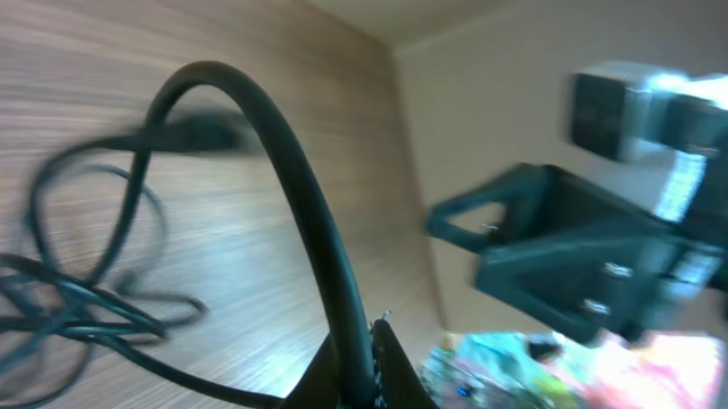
I wonder if the spot at x=218, y=362 is further away from the camera than the spot at x=601, y=324.
Yep.
How much distance separates the camera from the spot at x=115, y=216? Use centimeters. Round it.
35 centimetres.
Where along the depth axis is the spot at x=97, y=351, counting from the camera? Use centimeters. Round it.
32 centimetres.
Next: the spot at x=164, y=320 or the spot at x=73, y=218, which is closer to the camera?
The spot at x=73, y=218.
How far into the scene is the spot at x=77, y=230, counting from the camera? Use centimeters. Round it.
33 centimetres.
What distance separates the spot at x=115, y=216 from the spot at x=164, y=320? Use centimeters. Round it.
12 centimetres.
